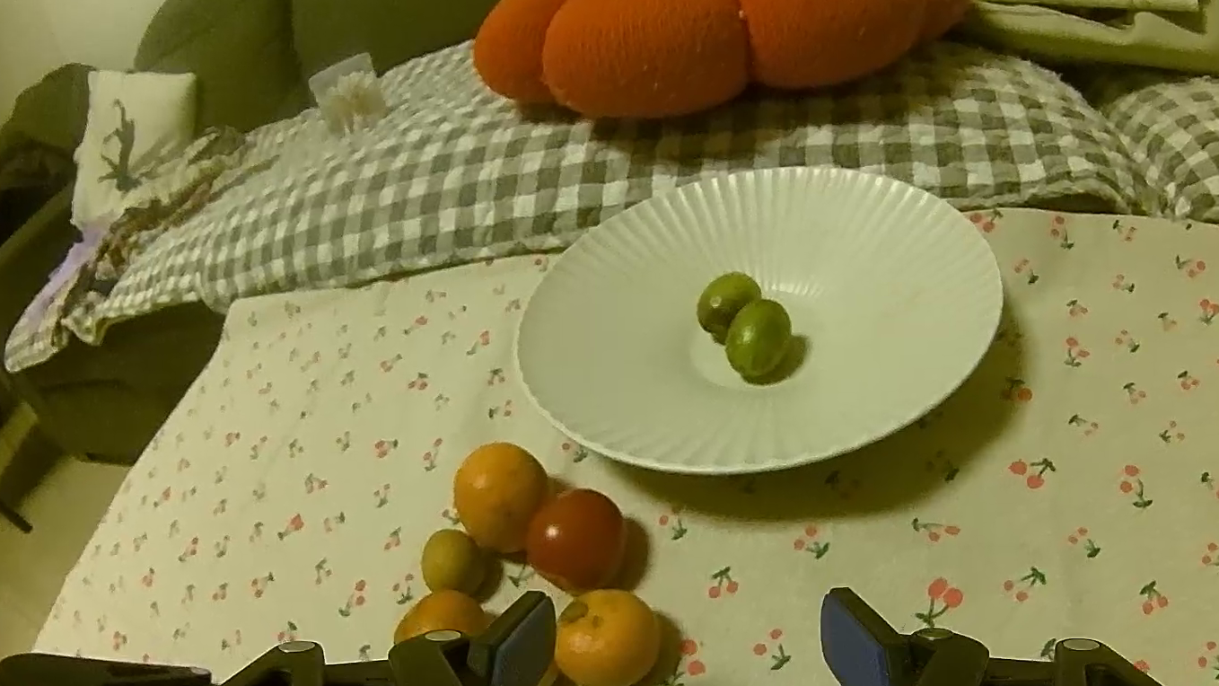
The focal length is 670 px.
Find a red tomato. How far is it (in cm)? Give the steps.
Position in the image: (576, 533)
Edges: (567, 590), (584, 489)
Apparent span = √((584 - 567)² + (590 - 489)²) = 102 px
Physical span ≈ 3.6 cm
Distance = focal length × physical span / apparent span = 670 × 3.6 / 102 = 23.6 cm
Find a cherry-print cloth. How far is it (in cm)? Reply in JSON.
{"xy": [1170, 464], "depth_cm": 21.5}
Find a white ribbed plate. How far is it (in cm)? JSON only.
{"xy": [890, 285], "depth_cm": 29.5}
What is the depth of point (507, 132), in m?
0.424
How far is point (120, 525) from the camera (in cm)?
34.2
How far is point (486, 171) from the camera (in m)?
0.413
